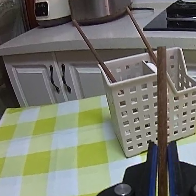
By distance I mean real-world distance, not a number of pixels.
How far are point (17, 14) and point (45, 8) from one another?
0.40 metres

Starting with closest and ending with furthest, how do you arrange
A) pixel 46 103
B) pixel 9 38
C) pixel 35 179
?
pixel 35 179, pixel 46 103, pixel 9 38

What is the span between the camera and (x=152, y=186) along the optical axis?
0.08m

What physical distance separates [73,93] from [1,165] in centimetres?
56.3

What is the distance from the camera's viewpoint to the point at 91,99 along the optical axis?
54.7 cm

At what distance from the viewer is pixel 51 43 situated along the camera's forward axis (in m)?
0.81

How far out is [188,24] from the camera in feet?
2.26

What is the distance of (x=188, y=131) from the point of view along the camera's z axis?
35.1cm

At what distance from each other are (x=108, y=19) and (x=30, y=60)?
0.40 meters

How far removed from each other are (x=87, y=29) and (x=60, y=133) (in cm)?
55.4

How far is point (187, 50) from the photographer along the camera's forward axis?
1.977 ft

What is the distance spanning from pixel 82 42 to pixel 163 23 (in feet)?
1.00

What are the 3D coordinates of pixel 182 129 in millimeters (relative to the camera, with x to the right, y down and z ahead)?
(148, 58, 350)

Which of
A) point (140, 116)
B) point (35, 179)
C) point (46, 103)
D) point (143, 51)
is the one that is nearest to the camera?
point (140, 116)

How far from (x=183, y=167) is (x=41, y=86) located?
0.97m

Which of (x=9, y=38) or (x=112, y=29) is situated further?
(x=9, y=38)

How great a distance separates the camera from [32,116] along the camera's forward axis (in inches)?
21.05

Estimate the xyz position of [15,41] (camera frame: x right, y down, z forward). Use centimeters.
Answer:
(-43.7, -27.6, 100.6)

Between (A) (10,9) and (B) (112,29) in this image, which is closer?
(B) (112,29)

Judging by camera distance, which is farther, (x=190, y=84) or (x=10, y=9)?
(x=10, y=9)

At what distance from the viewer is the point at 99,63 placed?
13.40 inches

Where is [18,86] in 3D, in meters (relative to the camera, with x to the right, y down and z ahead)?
(-0.438, -0.061, 1.089)

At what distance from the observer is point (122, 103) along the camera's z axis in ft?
0.97
